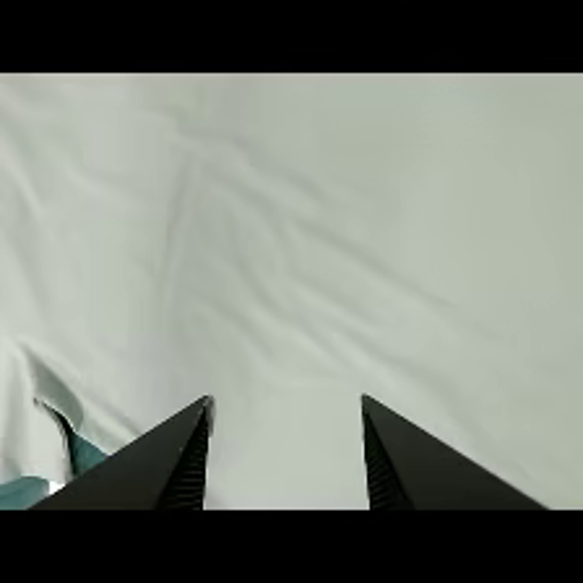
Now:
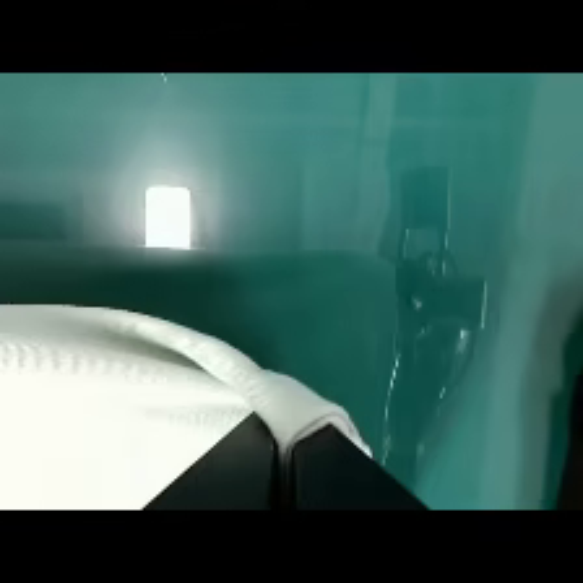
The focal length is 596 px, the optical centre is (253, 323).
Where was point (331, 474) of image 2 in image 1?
on the gripper
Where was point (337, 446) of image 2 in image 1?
on the gripper
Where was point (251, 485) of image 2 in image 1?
on the gripper
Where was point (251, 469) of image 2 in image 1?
on the gripper
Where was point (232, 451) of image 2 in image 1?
on the gripper
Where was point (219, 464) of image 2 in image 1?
on the gripper
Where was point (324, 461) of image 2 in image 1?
on the gripper
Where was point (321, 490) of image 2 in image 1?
on the gripper
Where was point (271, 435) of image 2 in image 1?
on the gripper
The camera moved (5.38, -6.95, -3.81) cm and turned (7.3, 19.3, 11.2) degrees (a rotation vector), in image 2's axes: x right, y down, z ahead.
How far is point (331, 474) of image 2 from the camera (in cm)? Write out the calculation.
Same point in image 1: it moves with the camera, so can't triangulate
Depth ≈ 11.7 cm
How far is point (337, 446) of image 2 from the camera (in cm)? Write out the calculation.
Same point in image 1: it moves with the camera, so can't triangulate
Depth ≈ 13.2 cm
